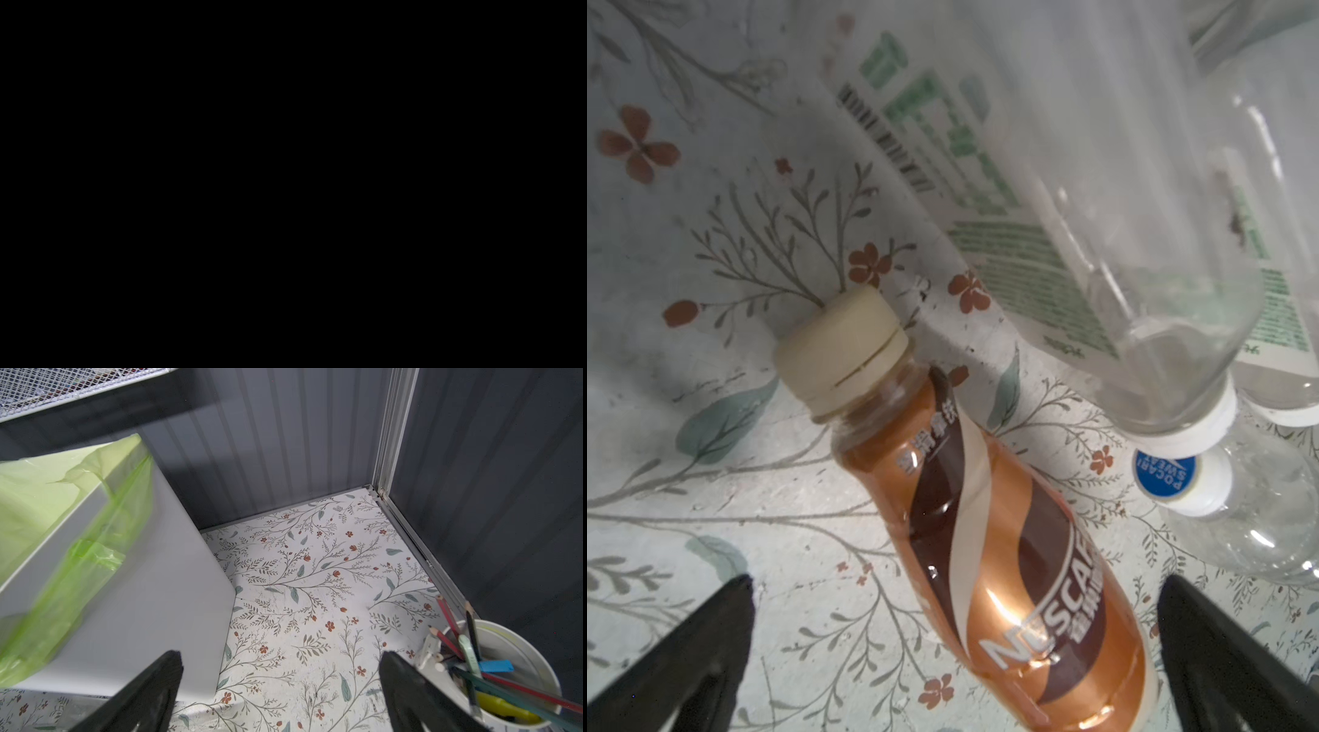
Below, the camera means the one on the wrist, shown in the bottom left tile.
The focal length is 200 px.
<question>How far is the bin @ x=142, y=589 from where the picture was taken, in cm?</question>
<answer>Estimated at 20.8 centimetres.</answer>
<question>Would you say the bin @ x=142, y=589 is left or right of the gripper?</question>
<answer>I'm going with left.</answer>
